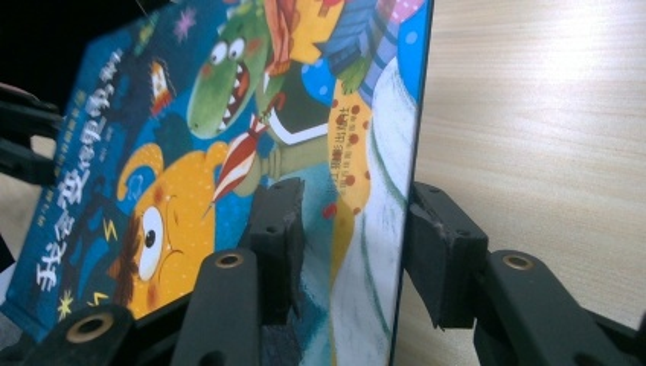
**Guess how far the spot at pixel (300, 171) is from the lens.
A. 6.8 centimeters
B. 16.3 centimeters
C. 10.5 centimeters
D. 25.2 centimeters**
C. 10.5 centimeters

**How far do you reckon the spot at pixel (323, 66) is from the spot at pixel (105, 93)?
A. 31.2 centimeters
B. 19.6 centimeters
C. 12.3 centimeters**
B. 19.6 centimeters

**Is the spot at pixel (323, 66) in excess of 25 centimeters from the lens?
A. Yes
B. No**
B. No

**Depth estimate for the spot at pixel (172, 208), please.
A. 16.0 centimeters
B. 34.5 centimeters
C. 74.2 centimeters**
A. 16.0 centimeters

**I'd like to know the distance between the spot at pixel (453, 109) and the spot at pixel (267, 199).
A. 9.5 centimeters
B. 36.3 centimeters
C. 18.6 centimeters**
C. 18.6 centimeters

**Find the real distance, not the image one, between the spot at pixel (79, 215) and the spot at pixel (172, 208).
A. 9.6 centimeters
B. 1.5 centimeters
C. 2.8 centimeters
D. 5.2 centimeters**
A. 9.6 centimeters

